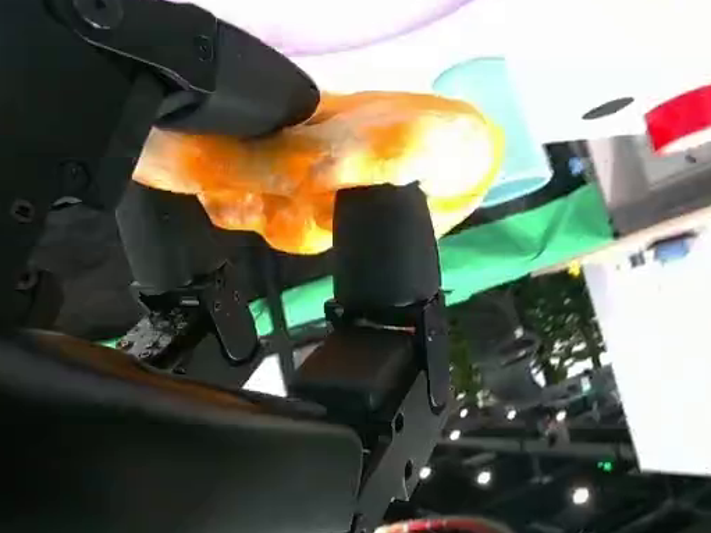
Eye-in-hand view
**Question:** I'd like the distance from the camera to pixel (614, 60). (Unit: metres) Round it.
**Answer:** 0.48

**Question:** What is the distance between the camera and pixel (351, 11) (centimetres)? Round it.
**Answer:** 29

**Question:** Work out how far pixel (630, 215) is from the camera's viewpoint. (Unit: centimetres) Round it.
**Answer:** 214

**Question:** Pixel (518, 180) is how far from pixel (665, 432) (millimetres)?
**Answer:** 2531

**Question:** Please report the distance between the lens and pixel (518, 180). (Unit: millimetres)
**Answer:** 427

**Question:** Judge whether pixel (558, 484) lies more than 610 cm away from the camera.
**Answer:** no

